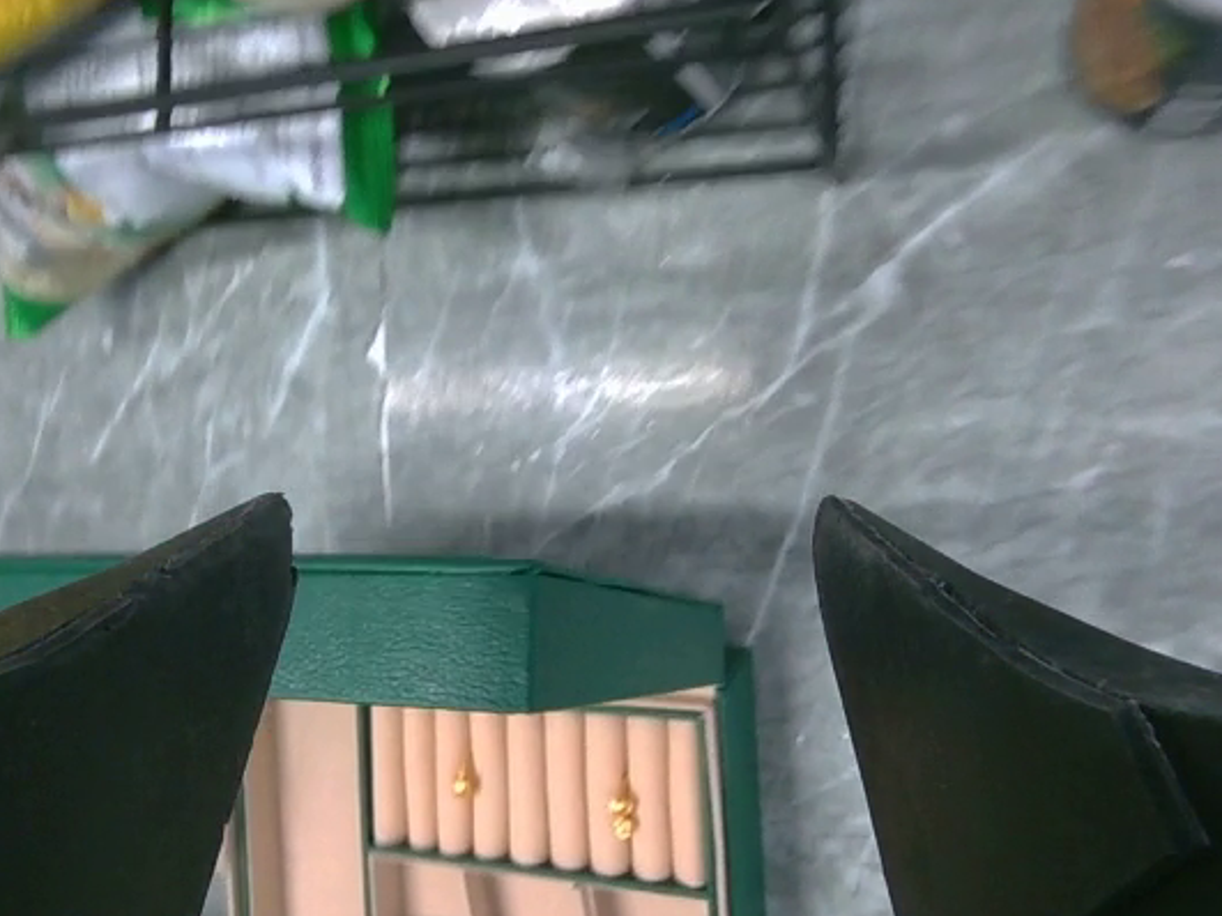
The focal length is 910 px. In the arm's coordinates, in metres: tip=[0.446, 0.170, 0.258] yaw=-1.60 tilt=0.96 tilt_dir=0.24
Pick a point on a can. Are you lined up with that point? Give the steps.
Can: at (1188, 14)
Going straight down, the gripper lands at: (791, 470)
Offset right in the image ≈ 0.121 m
Offset up in the image ≈ 0.123 m
Image right, in the arm's axes = (cos(yaw), sin(yaw)) = (cos(-1.60), sin(-1.60)) = (-0.029, -1.000)
Image up, in the arm's axes = (-sin(yaw), cos(yaw)) = (1.000, -0.029)
Move = offset right * image right + offset up * image up = 0.121 * (-0.029, -1.000) + 0.123 * (1.000, -0.029) = (0.119, -0.125) m
Target = tip + move = (0.446, 0.170) + (0.119, -0.125) = (0.565, 0.045) m
Distance to move = sqrt(0.119^2 + (-0.125)^2) = 0.173 m
Lined up (within 0.02 m)? 0.173 >= 0.02, so no
